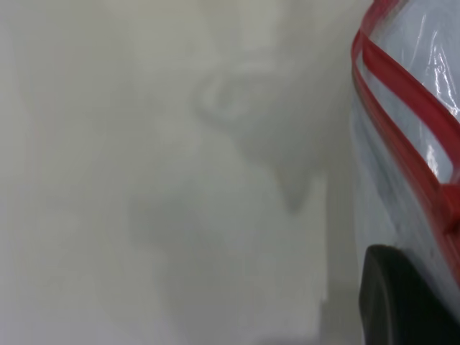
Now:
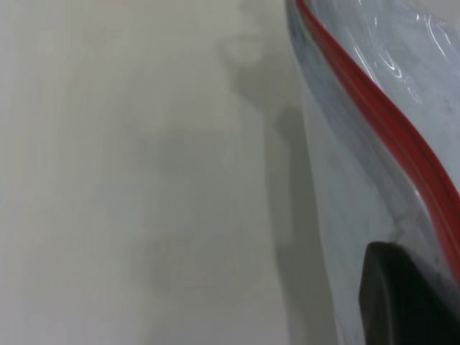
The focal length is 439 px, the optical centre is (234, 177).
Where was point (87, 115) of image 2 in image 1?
[41, 137]
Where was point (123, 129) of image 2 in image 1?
[82, 147]
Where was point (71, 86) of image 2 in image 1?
[20, 108]
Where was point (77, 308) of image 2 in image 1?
out of view
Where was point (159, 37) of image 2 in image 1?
[104, 33]
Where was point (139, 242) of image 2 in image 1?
[116, 271]
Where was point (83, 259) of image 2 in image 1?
[61, 299]
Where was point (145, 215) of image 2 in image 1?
[118, 241]
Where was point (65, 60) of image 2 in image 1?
[10, 78]
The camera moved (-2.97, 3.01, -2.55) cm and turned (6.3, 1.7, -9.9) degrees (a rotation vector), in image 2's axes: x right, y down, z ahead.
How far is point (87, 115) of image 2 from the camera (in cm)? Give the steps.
Same point in image 1: (41, 137)
Lens distortion: small
Without the rotation = (41, 137) rotated by (-6.3, -1.7, 9.9) degrees = (33, 151)
Disparity in x = 33 - 87 = -54 px
Pixels from centre = 33 - 234 = -201 px
Depth = (focal length × move right - pixels from centre × move ahead) / disparity = (439 × (-2.97) - (-201) × (-2.55)) / (-54) = (-1303.83 - 512.55) / (-54) = -1816.38 / (-54) = 33.6 cm
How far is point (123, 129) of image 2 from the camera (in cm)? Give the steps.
Same point in image 1: (82, 147)
Lens distortion: small
Without the rotation = (82, 147) rotated by (-6.3, -1.7, 9.9) degrees = (71, 168)
Disparity in x = 71 - 123 = -52 px
Pixels from centre = 71 - 234 = -163 px
Depth = (focal length × move right - pixels from centre × move ahead) / disparity = (439 × (-2.97) - (-163) × (-2.55)) / (-52) = (-1303.83 - 415.65) / (-52) = -1719.48 / (-52) = 33.1 cm
